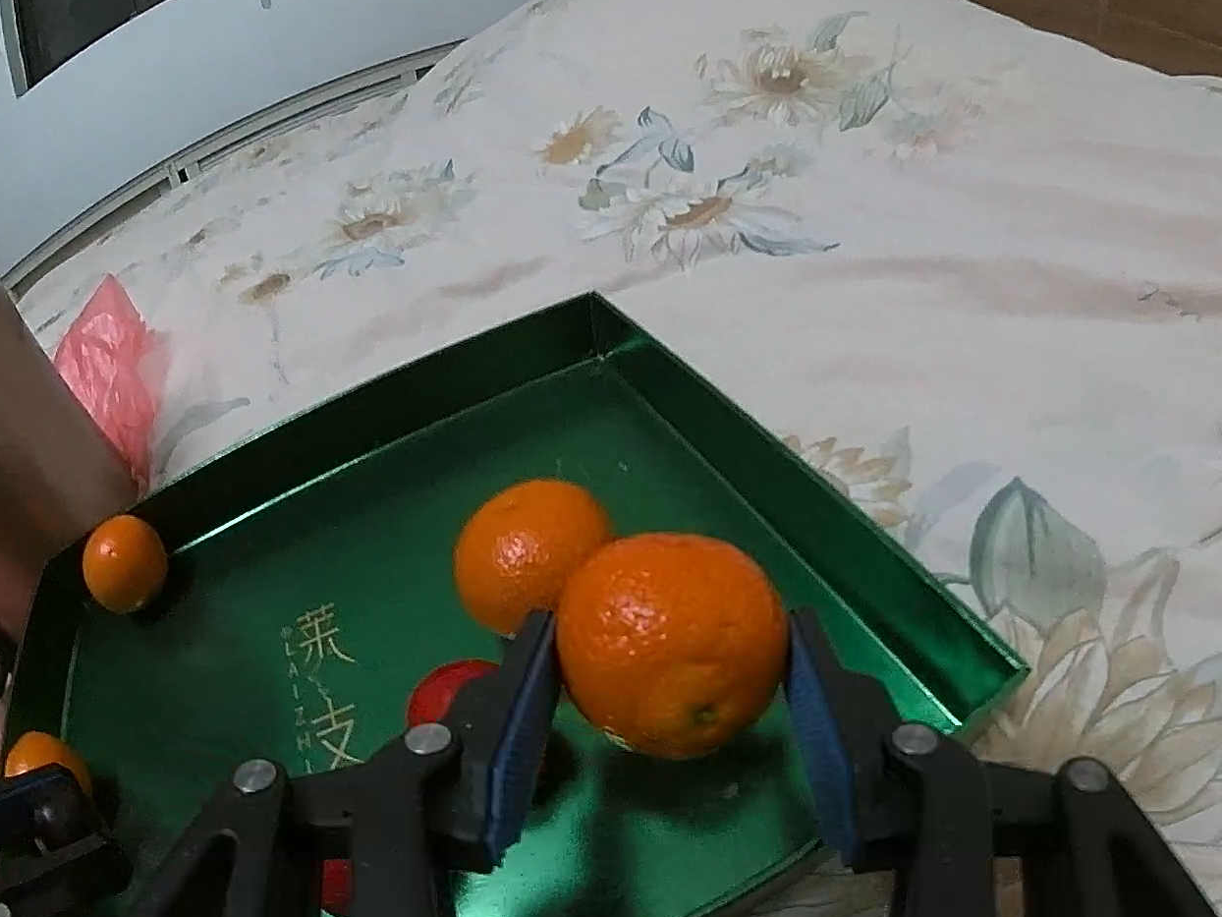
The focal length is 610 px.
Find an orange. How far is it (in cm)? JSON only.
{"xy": [668, 624], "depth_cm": 9.8}
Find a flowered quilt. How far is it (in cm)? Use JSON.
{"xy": [1099, 327], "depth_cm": 21.9}
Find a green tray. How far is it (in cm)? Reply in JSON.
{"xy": [297, 629], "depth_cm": 16.8}
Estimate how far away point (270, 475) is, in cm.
21.1
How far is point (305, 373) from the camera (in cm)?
27.4
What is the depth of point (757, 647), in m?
0.100
